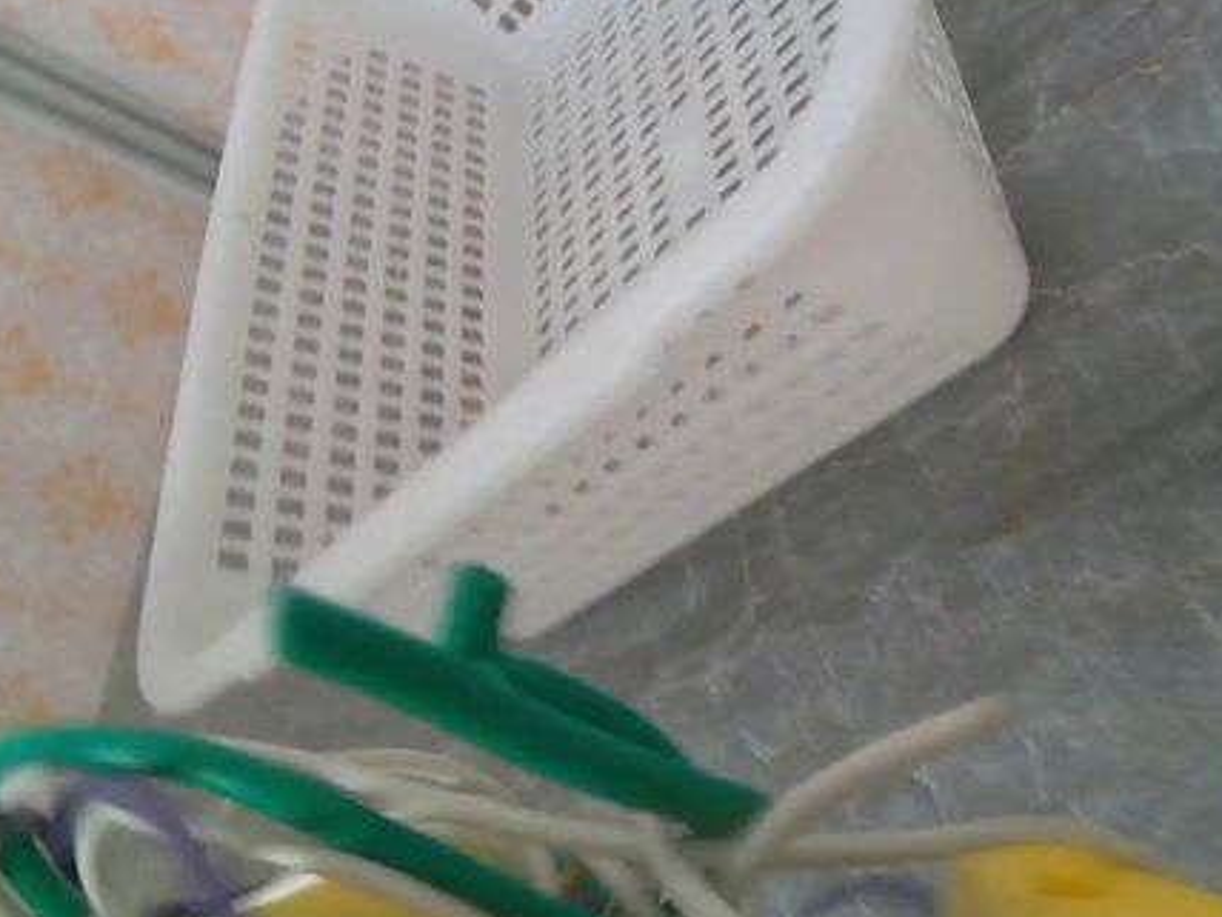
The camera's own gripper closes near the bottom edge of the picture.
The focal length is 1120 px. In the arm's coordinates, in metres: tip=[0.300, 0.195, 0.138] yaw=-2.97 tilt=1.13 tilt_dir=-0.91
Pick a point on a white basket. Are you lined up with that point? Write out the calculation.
White basket: at (609, 209)
Where the gripper would land if lowered vertically: (767, 879)
Gap right in the picture ≈ -0.187 m
Gap up in the picture ≈ 0.246 m
Picture right, in the arm's axes = (cos(yaw), sin(yaw)) = (cos(-2.97), sin(-2.97)) = (-0.985, -0.171)
Picture up, in the arm's axes = (-sin(yaw), cos(yaw)) = (0.171, -0.985)
Move = gap right × picture right + gap up × picture up = -0.187 × (-0.985, -0.171) + 0.246 × (0.171, -0.985) = (0.226, -0.210) m
Goal = tip + move = (0.300, 0.195) + (0.226, -0.210) = (0.526, -0.015) m
Distance to move = √(0.226² + (-0.210)²) = 0.309 m
Lined up (within 0.02 m)? 0.309 ≥ 0.02, so no
